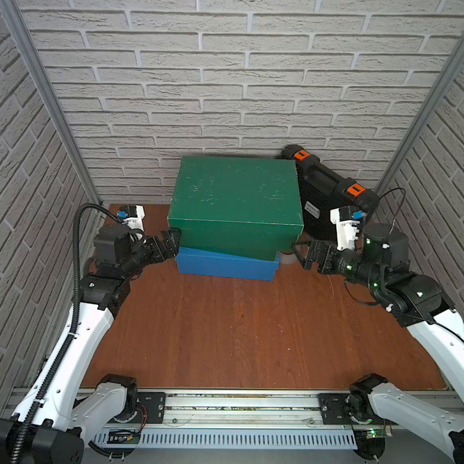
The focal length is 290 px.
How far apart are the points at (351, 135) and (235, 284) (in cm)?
67.2
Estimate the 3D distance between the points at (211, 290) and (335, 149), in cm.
69.0
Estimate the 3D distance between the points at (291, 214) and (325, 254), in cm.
16.6
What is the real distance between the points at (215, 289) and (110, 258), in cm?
50.3
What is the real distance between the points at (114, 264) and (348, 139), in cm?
92.0
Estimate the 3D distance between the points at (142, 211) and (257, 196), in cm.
29.5
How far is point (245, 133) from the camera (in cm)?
102.7
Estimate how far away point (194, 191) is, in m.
0.77
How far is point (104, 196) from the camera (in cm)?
124.9
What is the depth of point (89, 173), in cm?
114.5
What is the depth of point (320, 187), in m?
0.98
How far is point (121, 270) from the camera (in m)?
0.58
